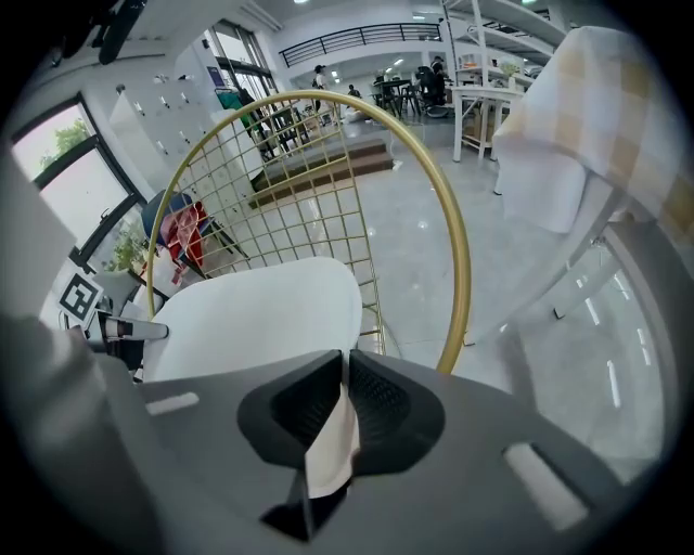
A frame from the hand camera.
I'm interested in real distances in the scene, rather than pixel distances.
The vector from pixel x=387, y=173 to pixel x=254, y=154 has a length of 187.6 cm.
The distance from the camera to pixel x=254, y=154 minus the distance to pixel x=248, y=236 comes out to 41.0 cm.
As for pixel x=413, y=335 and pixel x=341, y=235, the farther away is pixel x=341, y=235.
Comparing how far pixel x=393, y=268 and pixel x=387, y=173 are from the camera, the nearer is pixel x=393, y=268.
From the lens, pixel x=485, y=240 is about 74.0 cm away.
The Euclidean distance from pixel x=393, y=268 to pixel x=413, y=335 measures 33.8 cm.
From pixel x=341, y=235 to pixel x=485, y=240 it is 85.8 cm.
